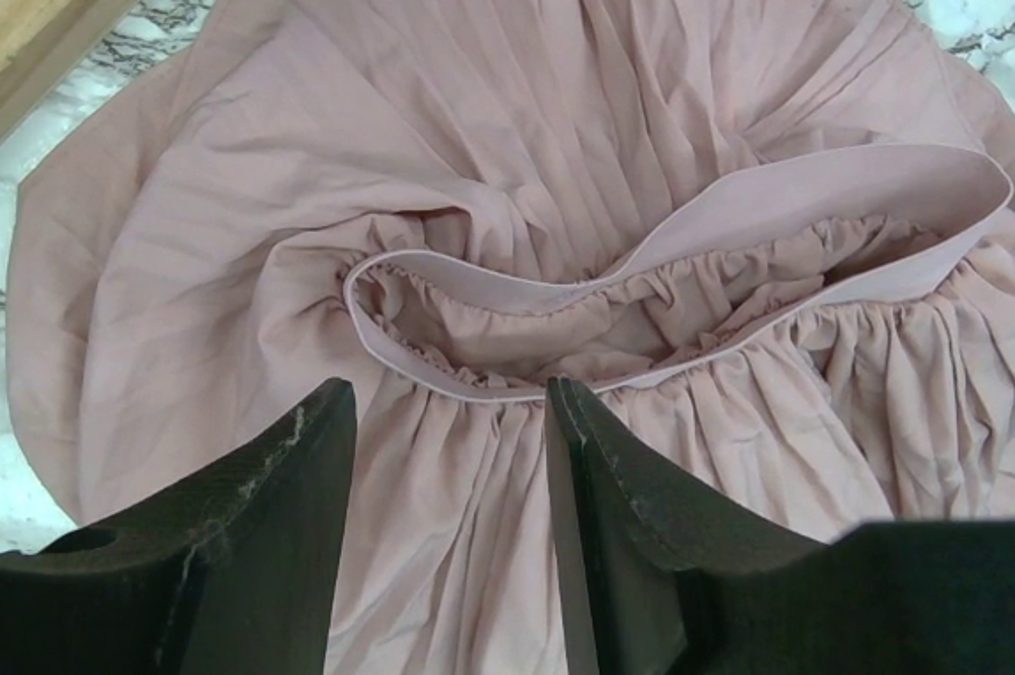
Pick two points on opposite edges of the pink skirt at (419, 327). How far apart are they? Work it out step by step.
Real size ≈ 47.9 cm
Edges: (51, 489), (984, 80)
Apparent size = sqrt((984 - 51)^2 + (489 - 80)^2) = 1019 px
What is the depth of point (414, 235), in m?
0.258
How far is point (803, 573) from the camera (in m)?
0.042
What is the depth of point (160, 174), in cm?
25.3
